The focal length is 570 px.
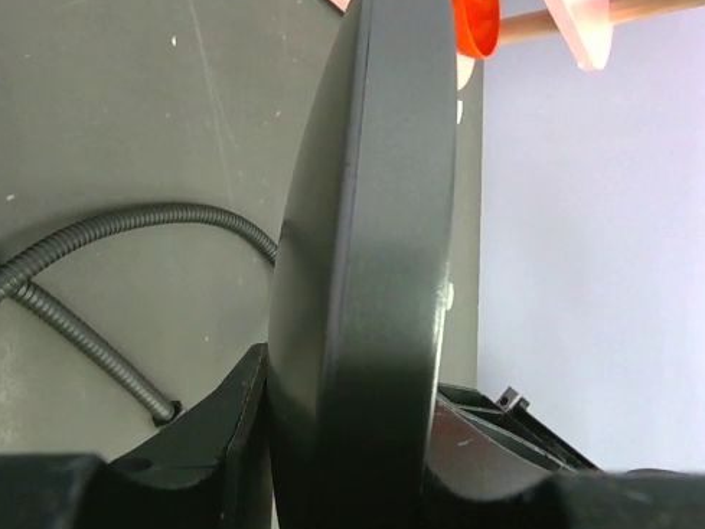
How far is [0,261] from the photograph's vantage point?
287 millimetres

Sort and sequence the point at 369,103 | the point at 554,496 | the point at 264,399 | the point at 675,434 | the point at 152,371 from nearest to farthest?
the point at 554,496, the point at 369,103, the point at 264,399, the point at 152,371, the point at 675,434

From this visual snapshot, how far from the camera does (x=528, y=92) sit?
87.8 cm

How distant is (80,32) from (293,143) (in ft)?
0.662

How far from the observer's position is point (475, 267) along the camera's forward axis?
86.5cm

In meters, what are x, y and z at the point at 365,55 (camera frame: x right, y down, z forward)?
(0.002, -0.030, 0.082)

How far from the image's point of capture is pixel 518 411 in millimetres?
360

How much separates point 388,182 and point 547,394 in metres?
0.876

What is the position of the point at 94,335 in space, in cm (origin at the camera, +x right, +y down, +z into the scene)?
(-15.3, 4.2, 32.4)

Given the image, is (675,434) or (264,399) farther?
(675,434)

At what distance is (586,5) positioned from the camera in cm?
56.1

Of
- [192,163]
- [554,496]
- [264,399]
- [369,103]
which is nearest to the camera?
[554,496]

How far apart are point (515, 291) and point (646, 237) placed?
19.7 cm

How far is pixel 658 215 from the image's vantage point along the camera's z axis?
31.12 inches

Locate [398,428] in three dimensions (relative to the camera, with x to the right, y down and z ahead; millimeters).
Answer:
(6, 21, 73)

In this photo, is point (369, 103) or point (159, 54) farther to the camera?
point (159, 54)

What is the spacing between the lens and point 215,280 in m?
0.419

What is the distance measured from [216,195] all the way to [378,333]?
1.205ft

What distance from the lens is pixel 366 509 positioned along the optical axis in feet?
0.248

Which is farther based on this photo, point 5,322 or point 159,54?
point 159,54

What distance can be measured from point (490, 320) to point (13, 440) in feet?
2.438

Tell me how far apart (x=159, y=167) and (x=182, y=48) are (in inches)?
3.42

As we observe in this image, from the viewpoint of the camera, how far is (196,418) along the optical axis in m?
0.090
